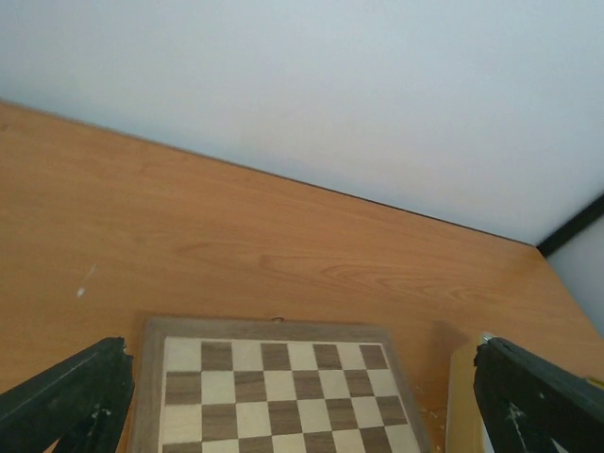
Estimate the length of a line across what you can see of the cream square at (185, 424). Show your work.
True size ≈ 3.0 cm
Edges: (162, 424), (200, 424)
Size in pixels = 200 − 162 = 38 px
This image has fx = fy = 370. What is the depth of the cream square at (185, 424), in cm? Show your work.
Distance from the camera = focal length × true size / size in pixels = 370 × 3.0 / 38 = 29.2 cm
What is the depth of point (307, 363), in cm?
38.8
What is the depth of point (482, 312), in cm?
61.0
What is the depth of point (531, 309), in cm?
67.7
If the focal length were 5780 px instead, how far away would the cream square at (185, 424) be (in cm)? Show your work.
Distance from the camera = focal length × true size / size in pixels = 5780 × 3.0 / 38 = 456.3 cm
